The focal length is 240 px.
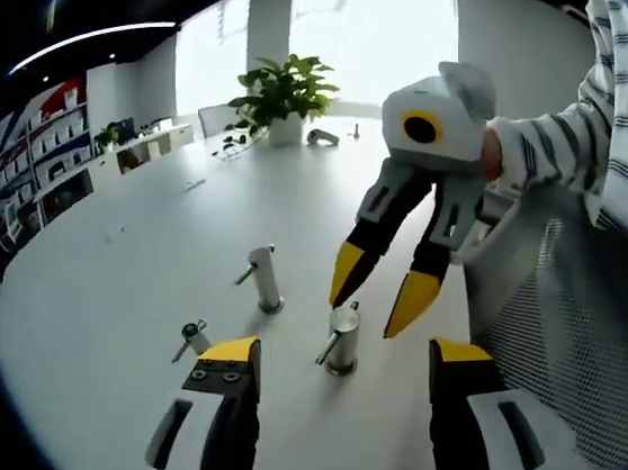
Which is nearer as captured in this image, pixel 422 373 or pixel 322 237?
pixel 422 373

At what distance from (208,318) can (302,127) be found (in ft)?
2.665

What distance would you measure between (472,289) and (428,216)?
16.2 centimetres

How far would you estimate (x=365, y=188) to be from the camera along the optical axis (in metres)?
0.481

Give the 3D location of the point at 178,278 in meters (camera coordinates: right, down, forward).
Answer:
(-0.172, 0.053, 0.263)

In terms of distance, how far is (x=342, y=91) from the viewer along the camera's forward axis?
2209 mm

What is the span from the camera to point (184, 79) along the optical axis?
293.9 cm

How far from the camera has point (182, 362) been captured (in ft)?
0.556

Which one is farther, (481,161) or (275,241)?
(275,241)

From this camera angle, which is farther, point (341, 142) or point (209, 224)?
point (341, 142)

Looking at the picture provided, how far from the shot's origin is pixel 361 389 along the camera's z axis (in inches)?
6.06

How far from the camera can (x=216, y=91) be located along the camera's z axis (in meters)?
2.861

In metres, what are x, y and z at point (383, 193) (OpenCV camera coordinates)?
(0.054, -0.032, 0.180)

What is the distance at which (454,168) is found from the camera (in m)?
0.145

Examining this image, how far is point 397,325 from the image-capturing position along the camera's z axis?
5.37 inches

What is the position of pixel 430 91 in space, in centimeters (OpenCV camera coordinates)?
(6.9, -9.0, 11.6)

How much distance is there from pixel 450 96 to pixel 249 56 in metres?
3.148

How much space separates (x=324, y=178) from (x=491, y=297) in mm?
416

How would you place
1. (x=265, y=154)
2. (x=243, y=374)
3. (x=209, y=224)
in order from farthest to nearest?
(x=265, y=154) > (x=209, y=224) > (x=243, y=374)

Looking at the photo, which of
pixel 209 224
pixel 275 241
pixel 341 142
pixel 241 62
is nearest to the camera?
pixel 275 241

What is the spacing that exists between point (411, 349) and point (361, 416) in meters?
0.077

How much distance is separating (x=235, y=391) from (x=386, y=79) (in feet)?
8.570

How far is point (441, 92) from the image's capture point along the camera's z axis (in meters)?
0.112
